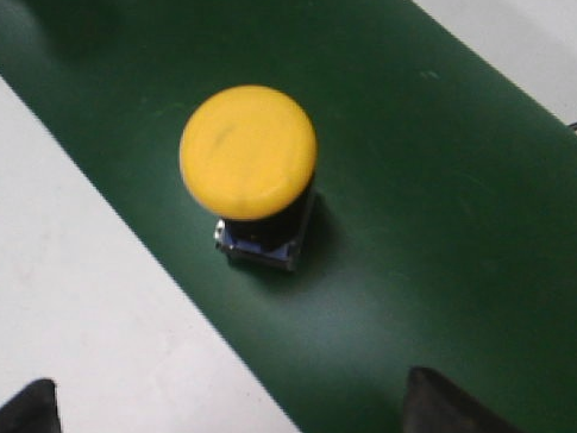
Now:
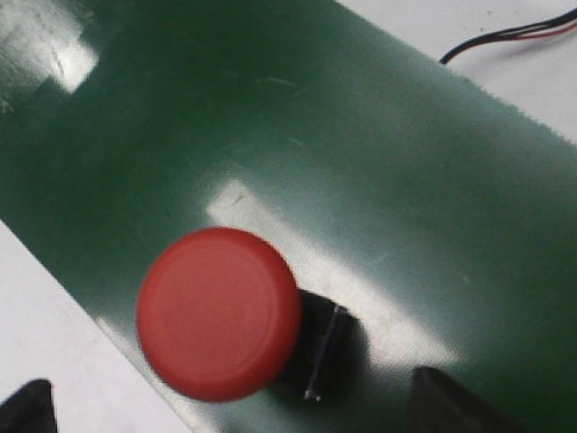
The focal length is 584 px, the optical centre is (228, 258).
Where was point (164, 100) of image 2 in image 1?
hidden
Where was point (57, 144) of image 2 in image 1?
hidden
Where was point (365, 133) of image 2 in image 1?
[522, 202]
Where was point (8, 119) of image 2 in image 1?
[140, 125]
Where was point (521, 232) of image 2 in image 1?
out of view
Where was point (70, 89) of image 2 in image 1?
hidden
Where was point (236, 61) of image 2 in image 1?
[393, 110]
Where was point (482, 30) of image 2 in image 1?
out of view
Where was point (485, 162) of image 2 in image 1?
out of view
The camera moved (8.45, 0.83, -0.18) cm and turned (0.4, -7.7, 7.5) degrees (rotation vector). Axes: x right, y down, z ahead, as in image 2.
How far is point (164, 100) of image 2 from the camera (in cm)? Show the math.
In image 1: hidden, so can't triangulate
Estimated depth ≈ 23.1 cm
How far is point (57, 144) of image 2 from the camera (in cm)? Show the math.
In image 1: hidden, so can't triangulate
Estimated depth ≈ 24.4 cm
